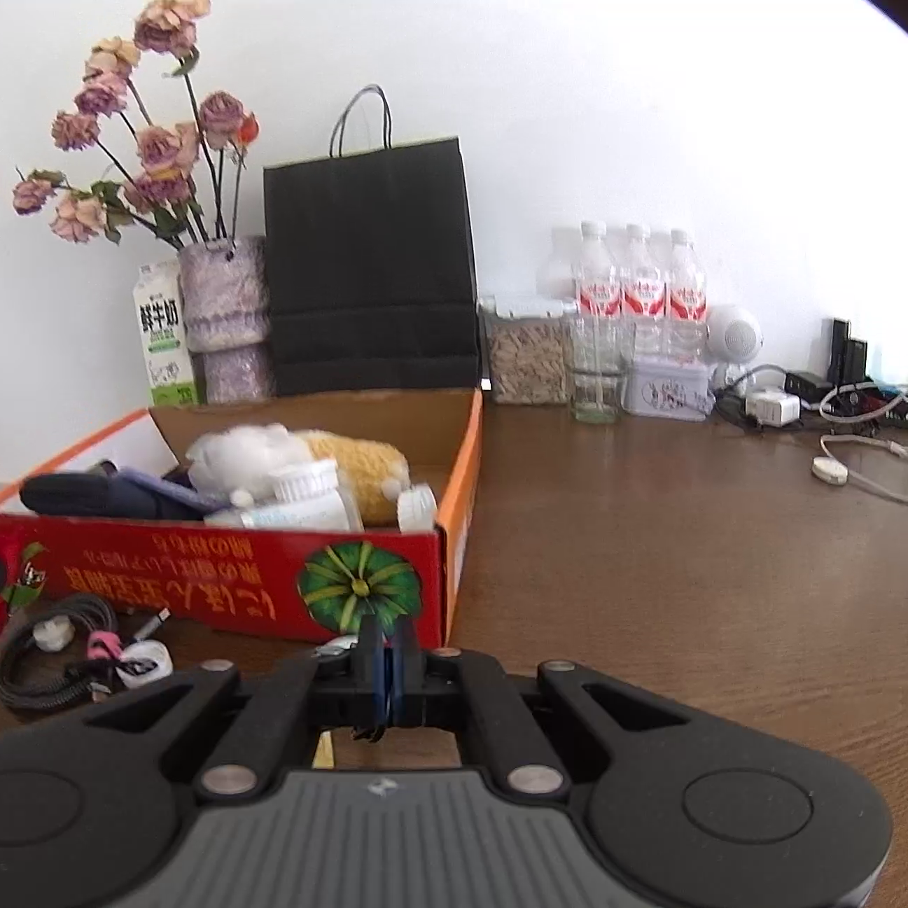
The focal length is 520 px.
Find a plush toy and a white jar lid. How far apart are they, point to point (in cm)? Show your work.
Plush toy: pixel (234, 463), depth ≈ 30.9 cm
White jar lid: pixel (307, 479), depth ≈ 28.6 cm
Difference across the image ≈ 5.1 cm
Depth difference = 30.9 − 28.6 = 2.3 cm
Total distance = √(difference across the image² + depth difference²) = √(5.1² + 2.3²) = 5.6 cm
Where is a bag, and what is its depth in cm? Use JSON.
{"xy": [369, 239], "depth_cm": 55.7}
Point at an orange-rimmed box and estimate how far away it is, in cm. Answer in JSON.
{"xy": [237, 580], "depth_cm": 25.0}
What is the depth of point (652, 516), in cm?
34.5
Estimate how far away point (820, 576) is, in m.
0.25
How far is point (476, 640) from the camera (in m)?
0.25
